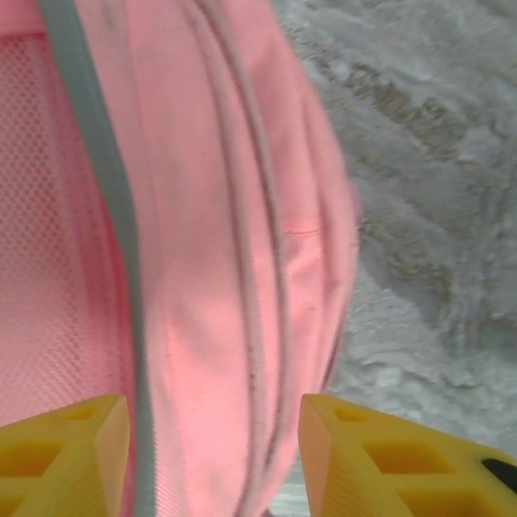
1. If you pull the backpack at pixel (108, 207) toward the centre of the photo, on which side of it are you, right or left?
right
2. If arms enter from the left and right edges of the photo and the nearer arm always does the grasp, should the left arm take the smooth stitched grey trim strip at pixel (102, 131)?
yes
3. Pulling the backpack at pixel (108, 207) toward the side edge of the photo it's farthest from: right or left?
right
